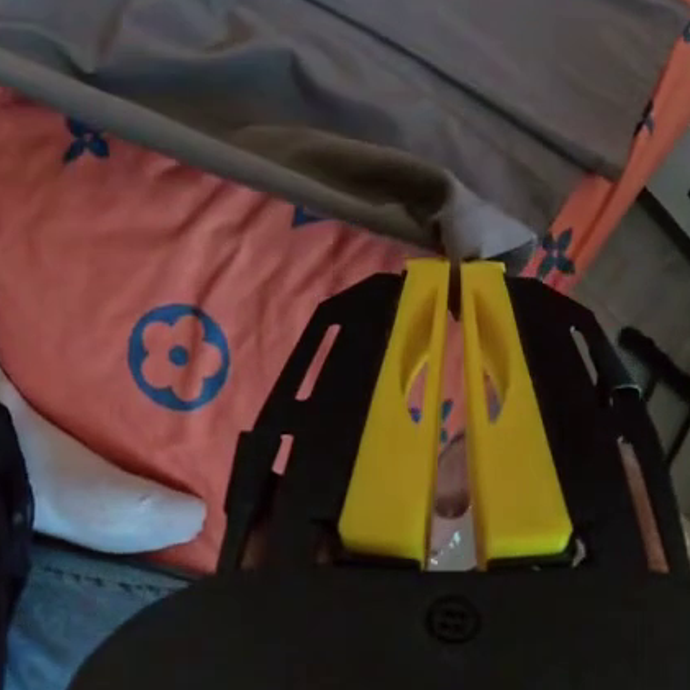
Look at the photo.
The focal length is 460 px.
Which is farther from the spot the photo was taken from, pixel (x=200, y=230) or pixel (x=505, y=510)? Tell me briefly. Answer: Given pixel (x=200, y=230) and pixel (x=505, y=510), the farther one from the lens is pixel (x=200, y=230).
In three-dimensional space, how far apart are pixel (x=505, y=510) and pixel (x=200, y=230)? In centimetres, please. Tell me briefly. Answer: The distance from pixel (x=505, y=510) to pixel (x=200, y=230) is 31.0 centimetres.
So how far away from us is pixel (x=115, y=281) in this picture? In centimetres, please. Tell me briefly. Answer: The estimated depth of pixel (x=115, y=281) from the camera is 32.6 centimetres.
